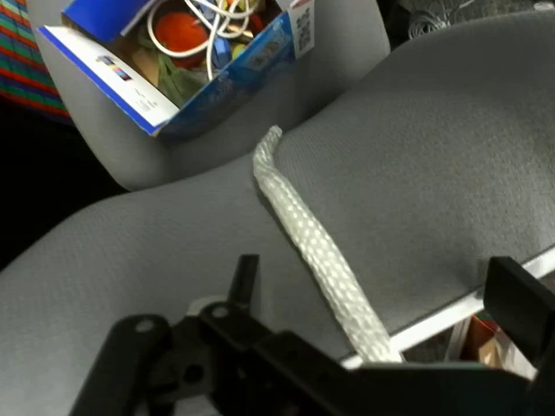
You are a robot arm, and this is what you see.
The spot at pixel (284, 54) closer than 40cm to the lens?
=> No.
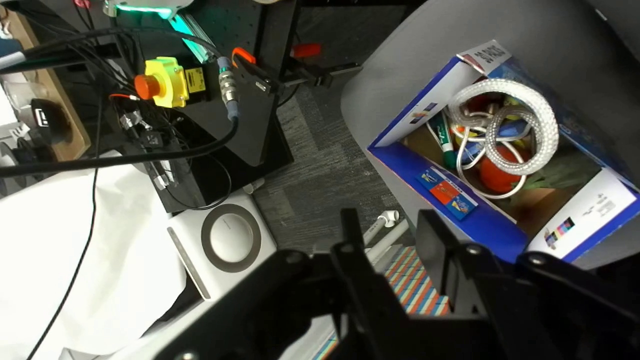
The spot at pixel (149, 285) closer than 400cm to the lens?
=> Yes.
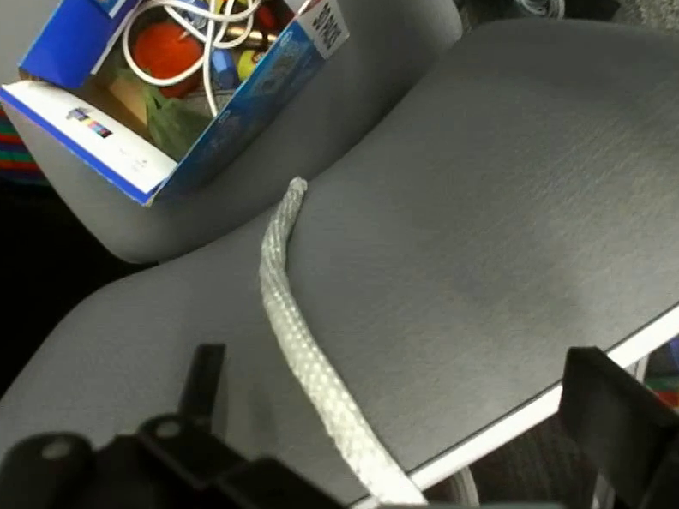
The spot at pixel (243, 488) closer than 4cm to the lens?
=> No.
